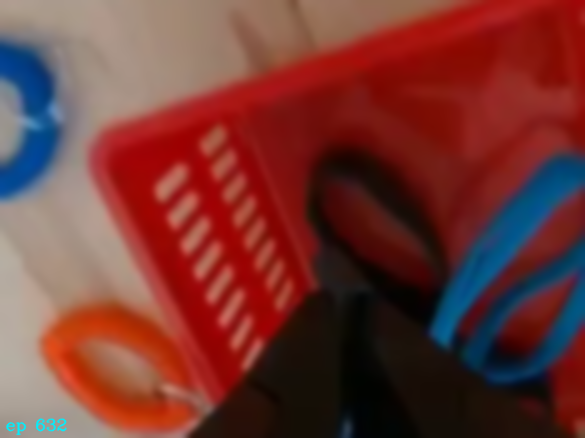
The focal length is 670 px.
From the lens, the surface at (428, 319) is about 19.1 centimeters away.
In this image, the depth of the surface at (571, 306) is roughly 18.4 centimeters.
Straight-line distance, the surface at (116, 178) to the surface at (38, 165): 7.2 centimeters.
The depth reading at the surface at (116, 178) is 13.5 centimeters.
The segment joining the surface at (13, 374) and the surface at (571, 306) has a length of 19.2 centimeters.
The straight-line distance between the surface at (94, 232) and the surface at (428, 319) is 10.5 centimeters.
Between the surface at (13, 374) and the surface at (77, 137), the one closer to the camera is the surface at (77, 137).
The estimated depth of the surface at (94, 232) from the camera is 21.0 centimeters.
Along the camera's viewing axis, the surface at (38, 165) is 19.5 centimeters out.
